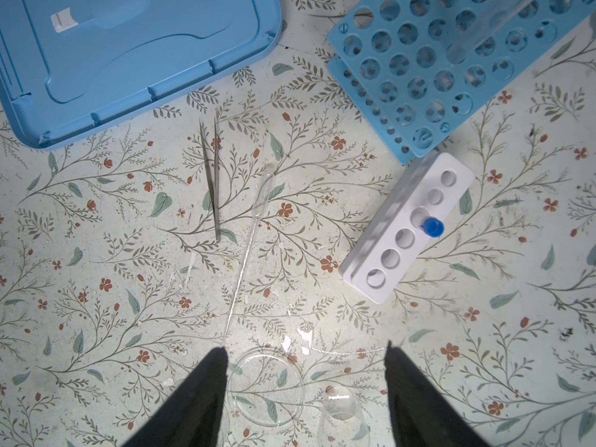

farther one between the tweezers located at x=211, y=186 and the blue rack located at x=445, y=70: The tweezers
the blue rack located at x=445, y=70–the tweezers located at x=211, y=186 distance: 10.0 inches
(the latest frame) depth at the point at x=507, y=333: 10.5 inches
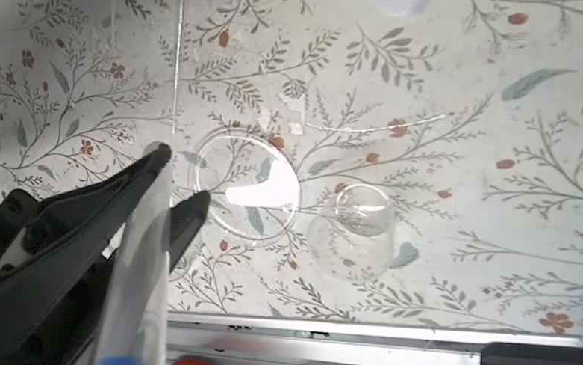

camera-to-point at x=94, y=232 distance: 5.7 inches
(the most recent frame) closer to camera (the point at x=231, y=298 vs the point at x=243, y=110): The point at x=243, y=110
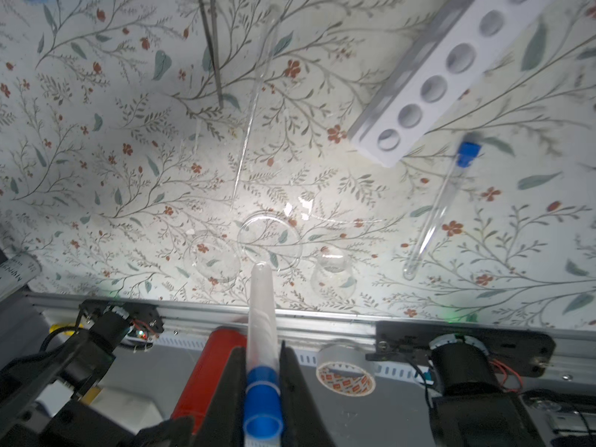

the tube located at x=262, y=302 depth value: 4.7 inches
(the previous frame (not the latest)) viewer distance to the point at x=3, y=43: 16.7 inches
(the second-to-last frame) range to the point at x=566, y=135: 13.0 inches
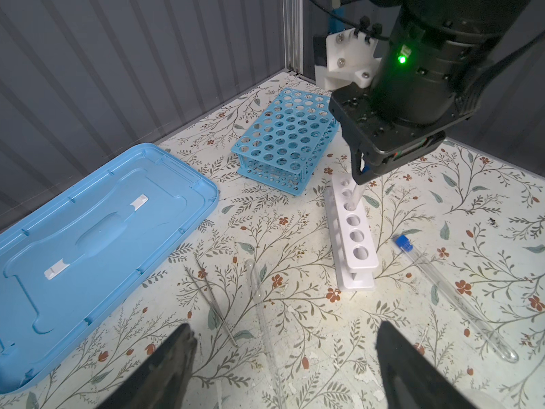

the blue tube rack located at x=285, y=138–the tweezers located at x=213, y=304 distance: 10.3 inches
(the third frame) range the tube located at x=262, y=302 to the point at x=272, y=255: 9.7 inches
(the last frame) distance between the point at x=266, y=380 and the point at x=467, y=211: 14.2 inches
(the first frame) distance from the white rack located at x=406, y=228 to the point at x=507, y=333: 6.9 inches
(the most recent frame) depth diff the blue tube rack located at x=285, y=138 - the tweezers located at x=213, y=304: 3.4 inches
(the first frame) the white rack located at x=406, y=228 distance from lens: 8.8 inches
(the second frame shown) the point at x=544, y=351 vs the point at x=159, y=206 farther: The point at x=544, y=351
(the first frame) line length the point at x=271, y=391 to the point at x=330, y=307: 4.8 inches
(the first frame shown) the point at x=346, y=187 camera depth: 10.8 inches
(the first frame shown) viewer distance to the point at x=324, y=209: 11.0 inches
